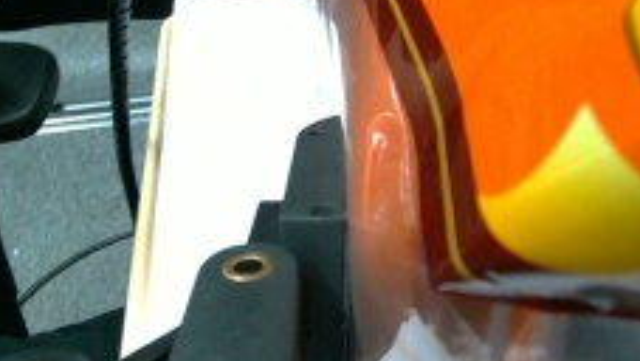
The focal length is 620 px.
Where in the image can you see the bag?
(638, 38)

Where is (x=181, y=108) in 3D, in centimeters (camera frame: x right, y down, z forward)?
(-8.7, -4.7, 39.6)

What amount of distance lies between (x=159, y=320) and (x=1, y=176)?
110.1 centimetres

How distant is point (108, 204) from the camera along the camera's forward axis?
118.4cm

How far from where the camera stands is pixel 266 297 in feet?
0.232

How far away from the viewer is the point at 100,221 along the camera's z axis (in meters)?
1.162

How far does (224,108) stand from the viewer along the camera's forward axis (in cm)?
39.3

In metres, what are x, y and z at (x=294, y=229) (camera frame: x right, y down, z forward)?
(-0.003, 0.006, 0.083)

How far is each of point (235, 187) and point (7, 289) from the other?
295mm

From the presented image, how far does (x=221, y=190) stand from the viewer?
0.349 metres

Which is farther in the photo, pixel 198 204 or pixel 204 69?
pixel 204 69

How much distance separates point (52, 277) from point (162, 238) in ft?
2.784

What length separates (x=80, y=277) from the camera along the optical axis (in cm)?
108.5

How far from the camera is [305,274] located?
3.26 inches

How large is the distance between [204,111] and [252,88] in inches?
1.36

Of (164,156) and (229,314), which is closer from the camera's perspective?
(229,314)

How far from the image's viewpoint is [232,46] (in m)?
0.434
